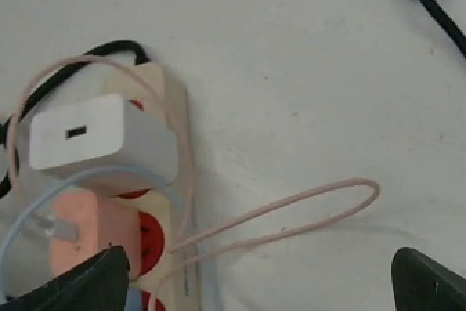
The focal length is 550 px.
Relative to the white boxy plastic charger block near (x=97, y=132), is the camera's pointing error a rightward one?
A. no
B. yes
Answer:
B
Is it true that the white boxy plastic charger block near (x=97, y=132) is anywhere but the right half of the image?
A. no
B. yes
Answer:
B
